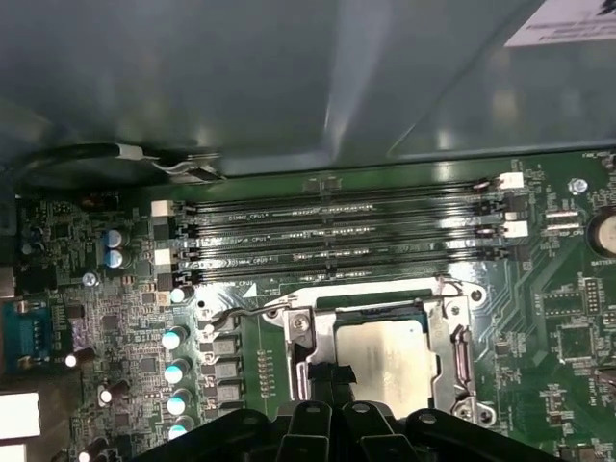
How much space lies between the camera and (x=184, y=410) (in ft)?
0.57

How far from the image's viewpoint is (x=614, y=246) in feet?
0.56

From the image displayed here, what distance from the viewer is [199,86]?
0.09m

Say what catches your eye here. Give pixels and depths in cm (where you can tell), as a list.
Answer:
- thin wire lever (231, 312)
- cpu (390, 362): 16.8 cm

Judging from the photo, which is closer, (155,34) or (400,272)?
(155,34)

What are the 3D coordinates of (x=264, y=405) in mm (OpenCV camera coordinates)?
(-20, 79, 176)

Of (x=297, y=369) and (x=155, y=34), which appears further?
(x=297, y=369)

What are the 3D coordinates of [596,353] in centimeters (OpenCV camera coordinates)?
(13.5, 5.5, 17.7)

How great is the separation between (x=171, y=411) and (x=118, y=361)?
0.04m

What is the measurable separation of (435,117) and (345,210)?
0.216 ft

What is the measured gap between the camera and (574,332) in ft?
0.58

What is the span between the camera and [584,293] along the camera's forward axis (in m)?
0.18

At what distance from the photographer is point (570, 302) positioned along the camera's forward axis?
0.18 metres

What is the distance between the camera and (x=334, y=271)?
0.18m

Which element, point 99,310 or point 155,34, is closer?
point 155,34

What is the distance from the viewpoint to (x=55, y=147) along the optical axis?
4.66 inches

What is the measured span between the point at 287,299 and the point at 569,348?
13.4 centimetres

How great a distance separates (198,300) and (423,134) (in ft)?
0.40
